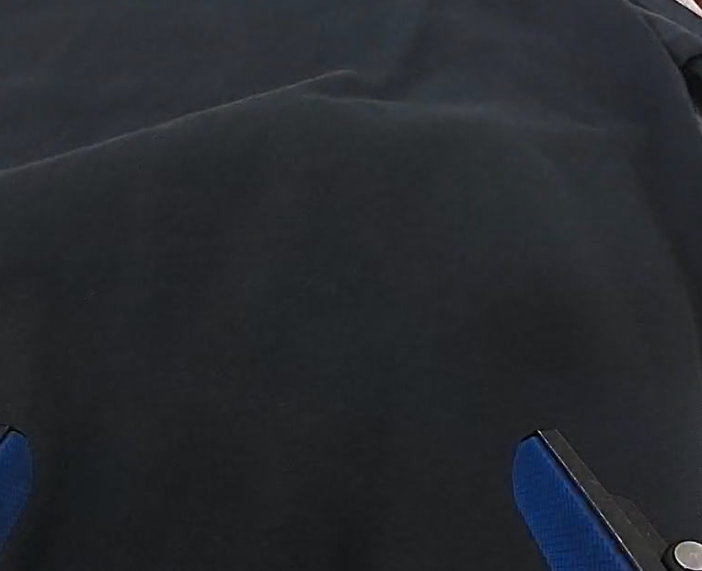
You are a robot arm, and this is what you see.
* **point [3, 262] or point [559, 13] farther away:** point [559, 13]
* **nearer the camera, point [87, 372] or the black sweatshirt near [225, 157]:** point [87, 372]
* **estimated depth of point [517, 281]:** 0.195 meters
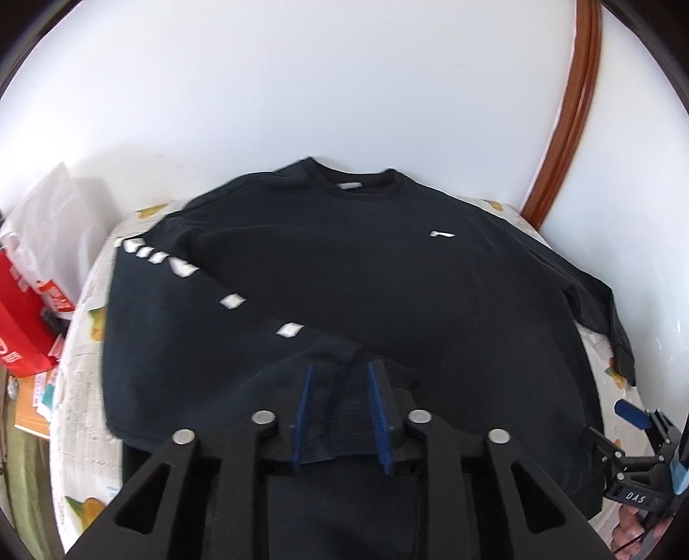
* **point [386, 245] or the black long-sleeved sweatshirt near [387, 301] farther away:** point [386, 245]
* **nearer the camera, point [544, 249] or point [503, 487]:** point [503, 487]
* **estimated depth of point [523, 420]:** 0.180 meters
